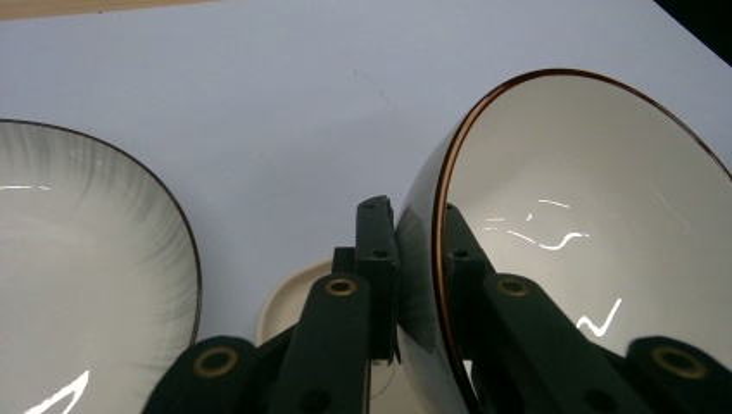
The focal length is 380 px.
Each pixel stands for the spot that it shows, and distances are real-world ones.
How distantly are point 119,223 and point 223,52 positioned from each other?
14.4 centimetres

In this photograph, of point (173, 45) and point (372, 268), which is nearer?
point (372, 268)

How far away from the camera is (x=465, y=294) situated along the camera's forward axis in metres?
0.07

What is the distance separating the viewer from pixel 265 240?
7.92 inches

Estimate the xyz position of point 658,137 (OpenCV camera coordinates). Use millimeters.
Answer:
(77, -19, 98)

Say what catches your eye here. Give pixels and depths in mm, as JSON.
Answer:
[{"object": "bowl", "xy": [587, 214], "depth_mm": 120}]

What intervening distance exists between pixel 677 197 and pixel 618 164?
1.7cm

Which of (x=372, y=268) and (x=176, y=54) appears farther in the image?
(x=176, y=54)

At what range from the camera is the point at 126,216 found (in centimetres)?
17.7

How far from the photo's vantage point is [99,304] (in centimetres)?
16.5

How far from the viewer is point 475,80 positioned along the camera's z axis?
0.31 meters

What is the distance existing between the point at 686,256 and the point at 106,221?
22.6cm

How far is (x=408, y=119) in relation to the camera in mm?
269

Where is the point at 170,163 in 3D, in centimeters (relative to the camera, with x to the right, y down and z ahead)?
(-11.1, -2.5, 21.1)

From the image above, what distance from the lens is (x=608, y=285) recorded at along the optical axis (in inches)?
4.67

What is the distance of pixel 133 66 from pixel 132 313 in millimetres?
162

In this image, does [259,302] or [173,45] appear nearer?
[259,302]

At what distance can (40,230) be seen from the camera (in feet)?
0.57
